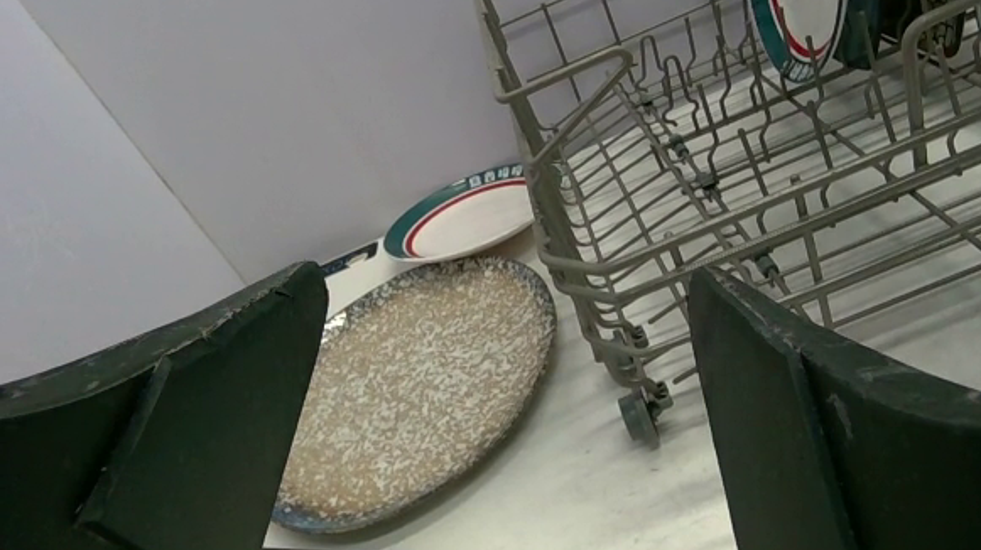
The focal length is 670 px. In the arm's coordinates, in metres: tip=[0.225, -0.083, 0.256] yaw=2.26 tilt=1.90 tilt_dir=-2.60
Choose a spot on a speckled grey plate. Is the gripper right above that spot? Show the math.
Speckled grey plate: at (429, 366)
Going straight down, the gripper lands: below the image
Error right in the image ≈ -0.183 m
Error up in the image ≈ 0.280 m
Image right, in the arm's axes = (cos(yaw), sin(yaw)) = (cos(2.26), sin(2.26)) = (-0.636, 0.772)
Image up, in the arm's axes = (-sin(yaw), cos(yaw)) = (-0.772, -0.636)
Move = error right · image right + error up · image up = -0.183 · (-0.636, 0.772) + 0.280 · (-0.772, -0.636) = (-0.100, -0.319) m
Target = tip + move = (0.225, -0.083) + (-0.100, -0.319) = (0.125, -0.402) m
Distance to move = √((-0.100)² + (-0.319)²) = 0.334 m
Lined up (within 0.02 m)? 0.334 ≥ 0.02, so no
